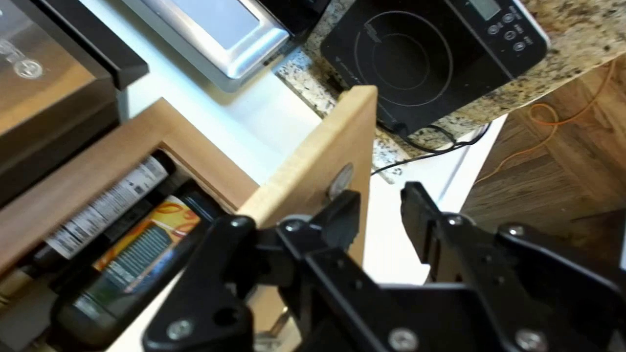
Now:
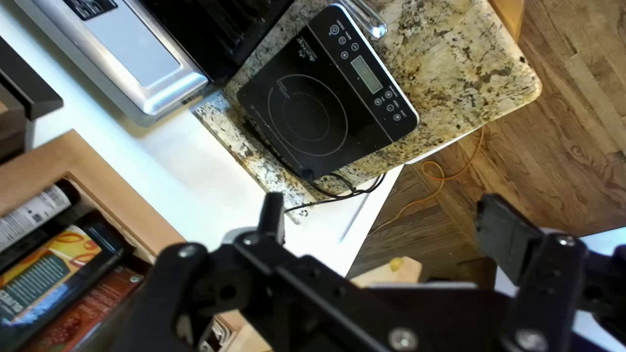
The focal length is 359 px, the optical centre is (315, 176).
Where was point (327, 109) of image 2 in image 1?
[425, 49]
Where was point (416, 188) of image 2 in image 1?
[521, 137]
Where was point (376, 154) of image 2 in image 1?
[486, 98]
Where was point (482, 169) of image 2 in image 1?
[611, 107]
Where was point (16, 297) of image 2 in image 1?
[127, 267]
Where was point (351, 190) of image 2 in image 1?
[452, 143]
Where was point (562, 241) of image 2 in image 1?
on the gripper
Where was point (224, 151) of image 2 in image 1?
[309, 111]
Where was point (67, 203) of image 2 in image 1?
[165, 174]
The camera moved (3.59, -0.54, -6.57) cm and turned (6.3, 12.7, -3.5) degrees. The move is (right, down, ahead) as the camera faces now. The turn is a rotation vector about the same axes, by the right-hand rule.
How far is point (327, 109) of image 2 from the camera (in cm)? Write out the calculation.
Match in image 1: (425, 49)
Lens distortion: small
Without the rotation = (425, 49) rotated by (-6.3, -12.7, 3.5) degrees = (346, 100)
Disparity in x = 346 - 327 = 19 px
Pixels from centre = 346 - 315 = 31 px
Depth = (focal length × move right - pixels from centre × move ahead) / disparity = (359 × 3.59 - 31 × (-6.57)) / 19 = (1288.81 - (-203.67)) / 19 = 1492.48 / 19 = 78.6 cm
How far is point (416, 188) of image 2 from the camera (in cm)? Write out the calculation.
Match in image 1: (521, 137)
Lens distortion: small
Without the rotation = (521, 137) rotated by (-6.3, -12.7, 3.5) degrees = (426, 188)
Disparity in x = 426 - 416 = 10 px
Pixels from centre = 426 - 315 = 111 px
Depth = (focal length × move right - pixels from centre × move ahead) / disparity = (359 × 3.59 - 111 × (-6.57)) / 10 = (1288.81 - (-729.27)) / 10 = 2018.08 / 10 = 201.8 cm
